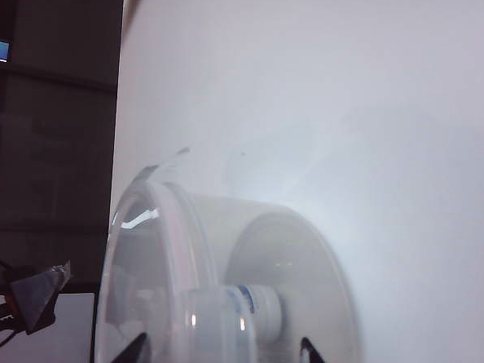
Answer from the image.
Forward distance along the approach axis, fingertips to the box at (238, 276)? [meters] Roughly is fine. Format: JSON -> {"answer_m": 0.13}
